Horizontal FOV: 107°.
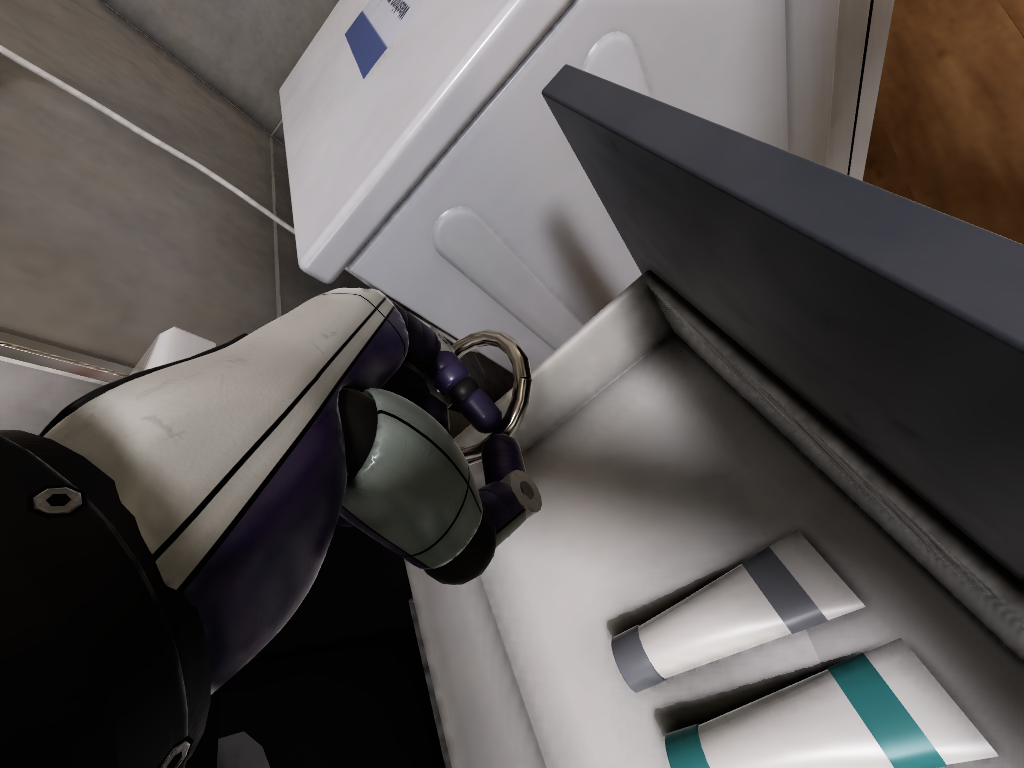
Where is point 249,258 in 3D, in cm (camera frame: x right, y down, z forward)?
(-28.2, -13.5, 40.8)

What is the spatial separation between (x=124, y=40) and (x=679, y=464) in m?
0.892

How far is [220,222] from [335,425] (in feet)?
1.574

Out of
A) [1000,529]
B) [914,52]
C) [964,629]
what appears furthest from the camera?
[914,52]

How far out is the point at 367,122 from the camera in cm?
31.8

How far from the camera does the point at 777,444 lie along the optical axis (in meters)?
0.261

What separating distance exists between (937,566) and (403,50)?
50.1 centimetres

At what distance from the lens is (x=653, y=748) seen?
244mm

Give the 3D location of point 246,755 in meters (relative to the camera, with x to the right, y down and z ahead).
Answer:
(-0.117, 0.164, 0.168)

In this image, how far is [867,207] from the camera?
3.53 inches

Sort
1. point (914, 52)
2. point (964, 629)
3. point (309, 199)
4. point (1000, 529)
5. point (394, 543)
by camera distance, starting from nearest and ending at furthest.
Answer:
point (394, 543) → point (1000, 529) → point (964, 629) → point (309, 199) → point (914, 52)

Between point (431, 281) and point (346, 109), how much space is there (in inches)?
7.54

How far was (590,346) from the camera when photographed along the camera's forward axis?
11.70 inches

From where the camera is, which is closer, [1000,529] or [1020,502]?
[1020,502]

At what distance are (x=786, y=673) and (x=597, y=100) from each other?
1.046 ft

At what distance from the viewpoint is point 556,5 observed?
247 millimetres

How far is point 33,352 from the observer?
197 mm

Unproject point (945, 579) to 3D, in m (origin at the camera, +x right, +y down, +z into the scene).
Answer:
(0.214, 0.096, 0.187)

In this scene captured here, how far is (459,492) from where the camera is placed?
0.301 feet

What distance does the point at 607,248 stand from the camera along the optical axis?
0.412 meters

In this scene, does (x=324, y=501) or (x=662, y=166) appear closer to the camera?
(x=324, y=501)

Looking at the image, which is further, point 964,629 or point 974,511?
point 964,629

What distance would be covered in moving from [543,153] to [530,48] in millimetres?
67
